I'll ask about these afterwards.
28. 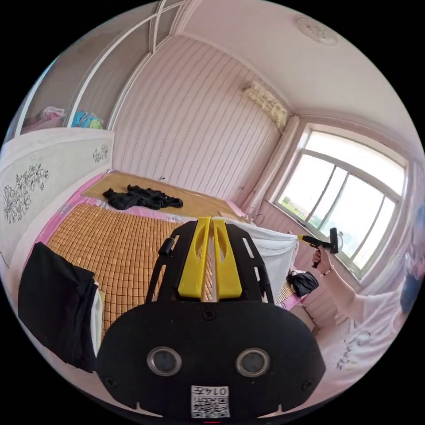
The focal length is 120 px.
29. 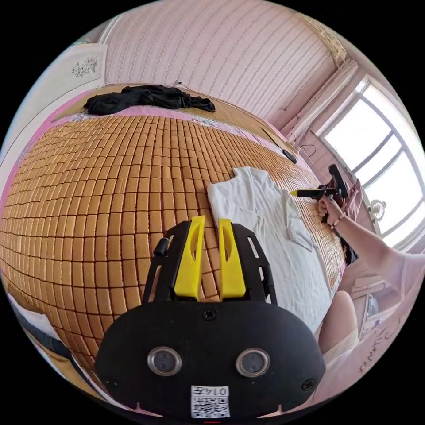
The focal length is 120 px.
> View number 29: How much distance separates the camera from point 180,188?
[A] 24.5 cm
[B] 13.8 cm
A
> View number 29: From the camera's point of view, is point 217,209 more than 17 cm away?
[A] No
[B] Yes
B
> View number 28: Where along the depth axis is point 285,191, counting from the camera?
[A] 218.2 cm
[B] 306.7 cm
A
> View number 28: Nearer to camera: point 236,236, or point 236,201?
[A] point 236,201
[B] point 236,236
B
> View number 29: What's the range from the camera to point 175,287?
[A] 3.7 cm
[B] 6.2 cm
B
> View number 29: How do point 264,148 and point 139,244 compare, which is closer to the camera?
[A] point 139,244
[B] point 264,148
A
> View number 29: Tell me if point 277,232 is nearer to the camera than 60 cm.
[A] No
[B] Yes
B
